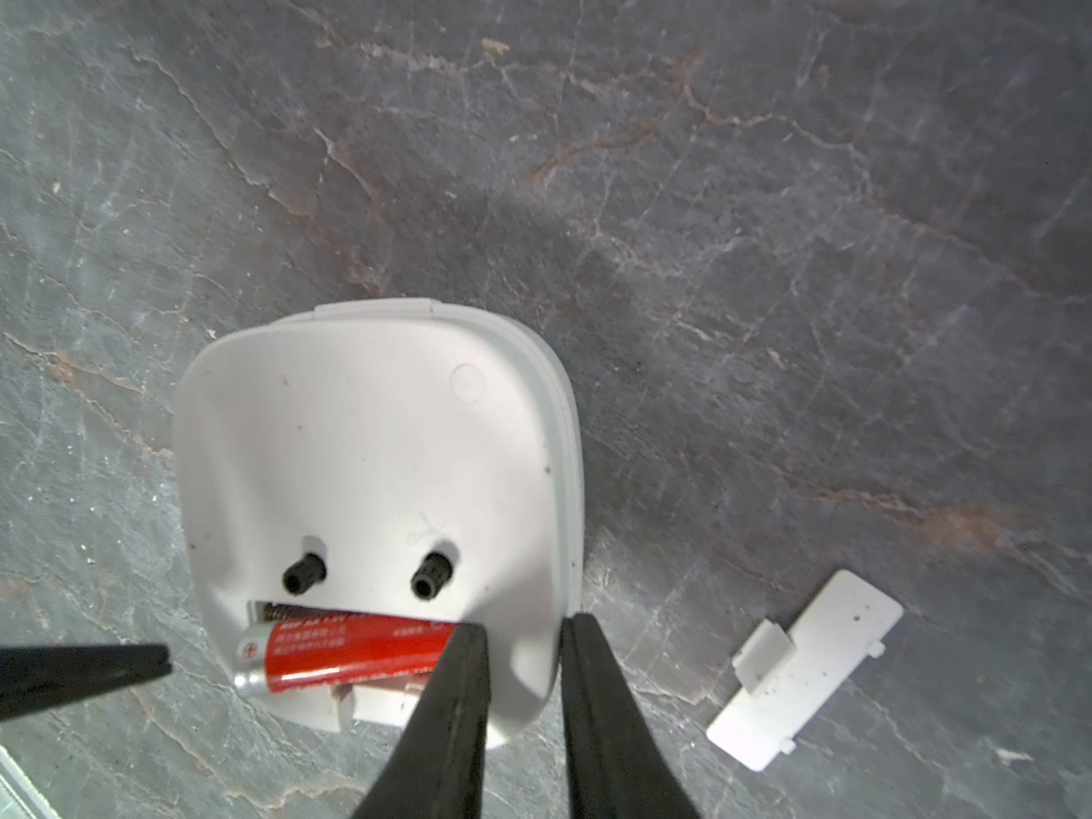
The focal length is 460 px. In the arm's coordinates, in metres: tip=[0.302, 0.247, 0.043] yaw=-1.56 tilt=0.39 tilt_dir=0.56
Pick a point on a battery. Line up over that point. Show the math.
Battery: pixel (348, 649)
Where the gripper would land: (527, 657)
Offset right in the picture: about -0.036 m
Offset up in the picture: about 0.001 m
Picture right, in the arm's axes = (cos(yaw), sin(yaw)) = (cos(-1.56), sin(-1.56)) = (0.011, -1.000)
Picture up, in the arm's axes = (-sin(yaw), cos(yaw)) = (1.000, 0.011)
Move = offset right * picture right + offset up * picture up = -0.036 * (0.011, -1.000) + 0.001 * (1.000, 0.011) = (0.001, 0.036) m
New position = tip + move = (0.302, 0.247) + (0.001, 0.036) = (0.303, 0.283) m
Length of the move = sqrt(0.001^2 + 0.036^2) = 0.036 m
Lined up to begin with (within 0.02 m)? 0.036 >= 0.02, so no
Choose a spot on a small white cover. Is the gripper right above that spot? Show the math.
Small white cover: pixel (810, 666)
Where the gripper would land: (527, 657)
Offset right in the picture: about 0.067 m
Offset up in the picture: about -0.018 m
Picture right, in the arm's axes = (cos(yaw), sin(yaw)) = (cos(-1.56), sin(-1.56)) = (0.011, -1.000)
Picture up, in the arm's axes = (-sin(yaw), cos(yaw)) = (1.000, 0.011)
Move = offset right * picture right + offset up * picture up = 0.067 * (0.011, -1.000) + (-0.018) * (1.000, 0.011) = (-0.017, -0.067) m
New position = tip + move = (0.302, 0.247) + (-0.017, -0.067) = (0.285, 0.180) m
Length of the move = sqrt((-0.017)^2 + (-0.067)^2) = 0.069 m
Lined up (within 0.02 m)? 0.069 >= 0.02, so no
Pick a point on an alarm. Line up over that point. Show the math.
Alarm: pixel (368, 454)
Where the gripper would land: (527, 657)
Offset right in the picture: about -0.033 m
Offset up in the picture: about 0.039 m
Picture right, in the arm's axes = (cos(yaw), sin(yaw)) = (cos(-1.56), sin(-1.56)) = (0.011, -1.000)
Picture up, in the arm's axes = (-sin(yaw), cos(yaw)) = (1.000, 0.011)
Move = offset right * picture right + offset up * picture up = -0.033 * (0.011, -1.000) + 0.039 * (1.000, 0.011) = (0.039, 0.033) m
New position = tip + move = (0.302, 0.247) + (0.039, 0.033) = (0.341, 0.280) m
Length of the move = sqrt(0.039^2 + 0.033^2) = 0.051 m
Lined up to begin with (within 0.02 m)? 0.051 >= 0.02, so no
